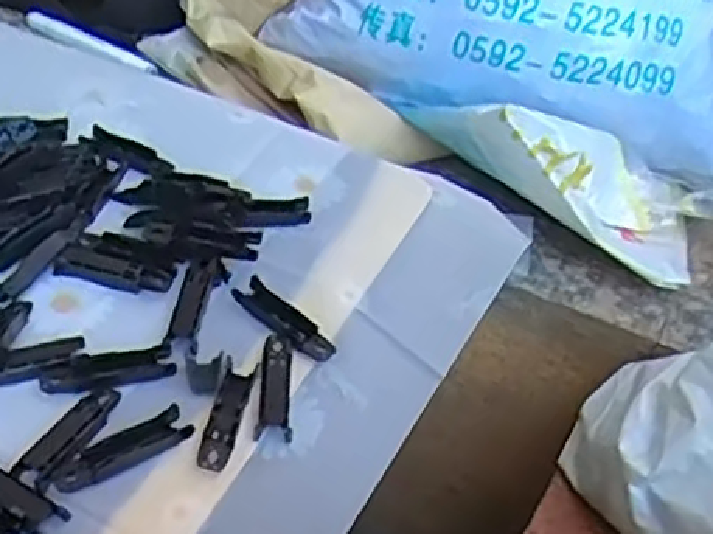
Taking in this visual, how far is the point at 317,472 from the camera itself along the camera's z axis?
43.8cm

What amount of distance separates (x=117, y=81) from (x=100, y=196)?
0.442ft

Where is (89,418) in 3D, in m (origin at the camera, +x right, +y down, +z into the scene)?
(-0.124, 0.070, 0.422)

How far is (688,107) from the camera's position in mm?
786

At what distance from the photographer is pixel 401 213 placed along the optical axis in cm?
57.4

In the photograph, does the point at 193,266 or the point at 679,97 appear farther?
the point at 679,97

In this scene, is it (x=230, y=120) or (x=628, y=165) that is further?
(x=628, y=165)

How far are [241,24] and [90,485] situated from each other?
541 millimetres

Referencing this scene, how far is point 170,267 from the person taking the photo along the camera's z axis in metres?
0.510

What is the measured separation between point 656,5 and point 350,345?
16.97 inches

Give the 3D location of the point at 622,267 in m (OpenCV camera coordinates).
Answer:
(0.199, 0.001, 0.699)

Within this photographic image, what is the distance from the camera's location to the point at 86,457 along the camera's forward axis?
41.1 centimetres

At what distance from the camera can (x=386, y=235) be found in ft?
1.814

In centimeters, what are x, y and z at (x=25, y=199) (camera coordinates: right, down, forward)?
(-19.1, -3.9, 52.8)

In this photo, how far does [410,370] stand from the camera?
50.3 centimetres

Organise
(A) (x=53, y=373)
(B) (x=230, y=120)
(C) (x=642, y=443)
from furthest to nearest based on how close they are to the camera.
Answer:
(B) (x=230, y=120), (C) (x=642, y=443), (A) (x=53, y=373)

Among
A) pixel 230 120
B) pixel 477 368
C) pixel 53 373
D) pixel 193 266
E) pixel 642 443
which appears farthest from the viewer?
pixel 477 368

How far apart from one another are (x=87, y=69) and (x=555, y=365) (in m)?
0.416

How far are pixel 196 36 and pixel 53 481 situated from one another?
1.758 feet

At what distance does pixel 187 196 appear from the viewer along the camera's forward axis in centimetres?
52.3

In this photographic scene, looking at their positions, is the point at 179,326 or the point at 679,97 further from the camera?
the point at 679,97

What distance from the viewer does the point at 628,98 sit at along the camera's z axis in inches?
30.00

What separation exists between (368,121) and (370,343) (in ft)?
1.098
